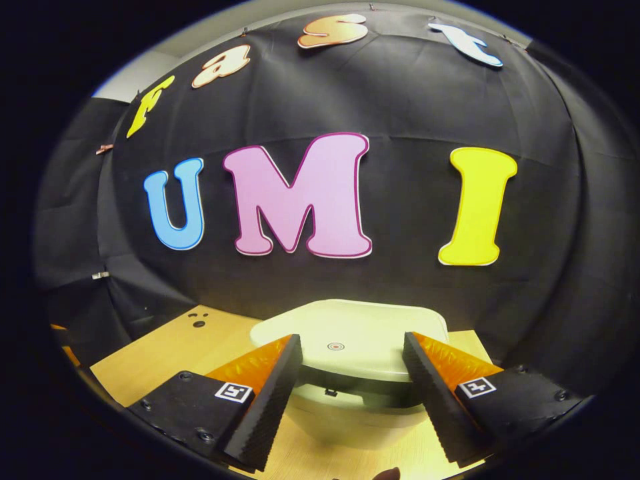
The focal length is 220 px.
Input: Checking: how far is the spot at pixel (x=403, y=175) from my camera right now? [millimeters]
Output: 383 millimeters, roughly.
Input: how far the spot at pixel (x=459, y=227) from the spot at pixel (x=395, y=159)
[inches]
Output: I'd say 8.4 inches.
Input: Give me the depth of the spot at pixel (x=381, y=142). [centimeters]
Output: That's 37.3 centimeters.
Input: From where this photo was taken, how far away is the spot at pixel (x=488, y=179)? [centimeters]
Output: The depth is 32.0 centimeters.
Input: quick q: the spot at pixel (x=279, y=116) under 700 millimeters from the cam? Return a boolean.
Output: true
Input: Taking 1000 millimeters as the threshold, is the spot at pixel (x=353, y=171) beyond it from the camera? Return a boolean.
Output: false
